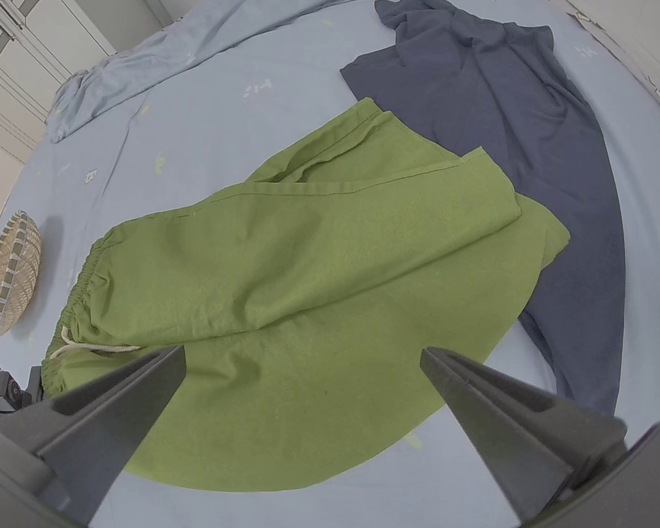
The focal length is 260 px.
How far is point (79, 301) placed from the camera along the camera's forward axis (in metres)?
0.245

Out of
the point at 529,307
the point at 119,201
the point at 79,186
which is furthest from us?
the point at 79,186

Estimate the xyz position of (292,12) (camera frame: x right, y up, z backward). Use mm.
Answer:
(-67, 533, -394)

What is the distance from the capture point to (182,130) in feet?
1.147

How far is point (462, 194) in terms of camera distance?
19.2cm

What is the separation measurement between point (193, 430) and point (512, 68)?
1.757 ft

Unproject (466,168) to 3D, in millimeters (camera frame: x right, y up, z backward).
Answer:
(120, 78, -203)

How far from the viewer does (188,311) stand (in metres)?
0.203

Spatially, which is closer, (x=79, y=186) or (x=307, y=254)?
(x=307, y=254)

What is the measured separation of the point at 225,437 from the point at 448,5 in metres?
0.648

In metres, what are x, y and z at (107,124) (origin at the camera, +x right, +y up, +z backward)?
(-0.560, 0.336, -0.447)

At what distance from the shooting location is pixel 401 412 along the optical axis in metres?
0.173

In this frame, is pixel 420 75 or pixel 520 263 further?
pixel 420 75

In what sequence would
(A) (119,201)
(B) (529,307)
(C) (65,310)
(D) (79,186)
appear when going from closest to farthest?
(B) (529,307), (C) (65,310), (A) (119,201), (D) (79,186)

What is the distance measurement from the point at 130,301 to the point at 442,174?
32.4 cm

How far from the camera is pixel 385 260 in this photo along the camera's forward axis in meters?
0.198

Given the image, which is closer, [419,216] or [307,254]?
[419,216]

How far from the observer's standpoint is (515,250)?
7.10 inches

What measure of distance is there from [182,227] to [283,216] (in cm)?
12.1

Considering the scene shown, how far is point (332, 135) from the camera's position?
262mm

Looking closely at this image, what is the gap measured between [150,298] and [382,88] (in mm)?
355

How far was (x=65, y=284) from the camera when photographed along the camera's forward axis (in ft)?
0.982

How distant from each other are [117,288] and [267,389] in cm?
21.0
